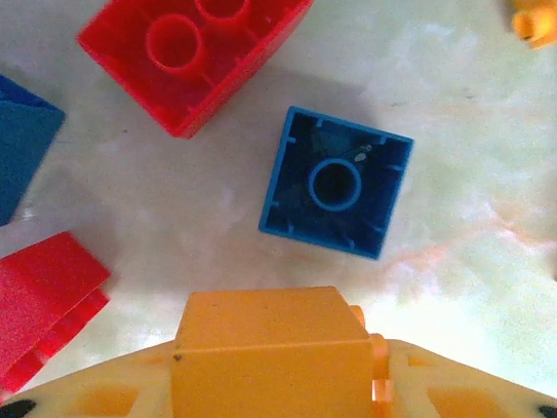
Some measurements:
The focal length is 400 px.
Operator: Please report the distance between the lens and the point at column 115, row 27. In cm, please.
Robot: around 9.3 cm
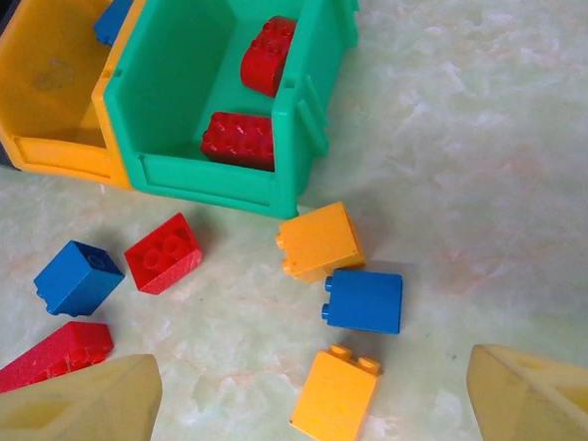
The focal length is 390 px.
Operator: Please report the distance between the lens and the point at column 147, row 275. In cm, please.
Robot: around 25.5 cm
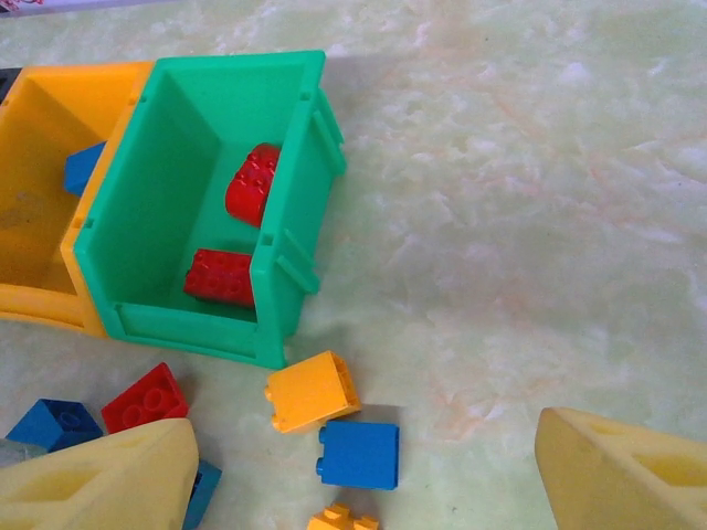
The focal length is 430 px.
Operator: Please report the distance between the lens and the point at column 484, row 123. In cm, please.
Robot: around 29.8 cm
